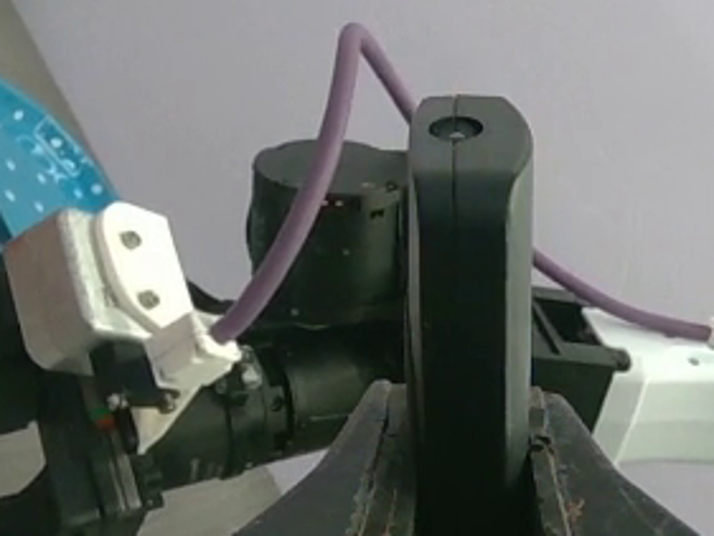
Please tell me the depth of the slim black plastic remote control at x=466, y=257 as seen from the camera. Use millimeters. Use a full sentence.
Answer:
The distance from the camera to the slim black plastic remote control at x=466, y=257 is 94 mm.
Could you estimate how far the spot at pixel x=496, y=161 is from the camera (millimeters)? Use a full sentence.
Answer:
The range from the camera to the spot at pixel x=496, y=161 is 96 mm.
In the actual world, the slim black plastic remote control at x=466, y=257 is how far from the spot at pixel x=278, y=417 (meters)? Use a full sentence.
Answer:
The estimated distance from the spot at pixel x=278, y=417 to the slim black plastic remote control at x=466, y=257 is 0.287 m.
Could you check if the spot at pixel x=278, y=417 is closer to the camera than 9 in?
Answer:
no
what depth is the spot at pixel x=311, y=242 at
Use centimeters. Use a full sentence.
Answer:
The spot at pixel x=311, y=242 is at a depth of 35.0 cm.
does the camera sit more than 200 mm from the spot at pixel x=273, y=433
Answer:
yes
